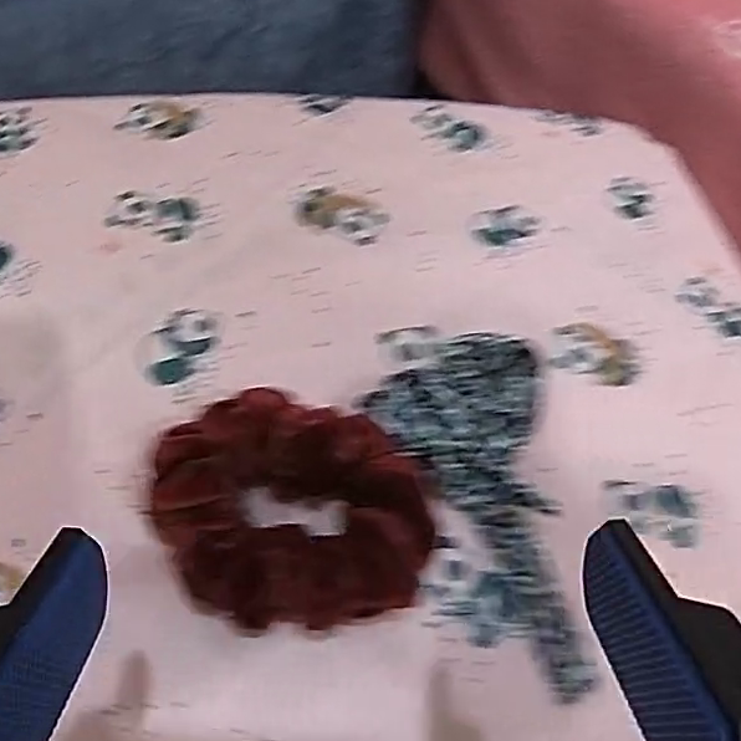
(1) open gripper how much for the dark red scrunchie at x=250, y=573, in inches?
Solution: Approximately 3 in
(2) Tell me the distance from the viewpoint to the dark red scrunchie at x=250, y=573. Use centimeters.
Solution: Approximately 19 cm
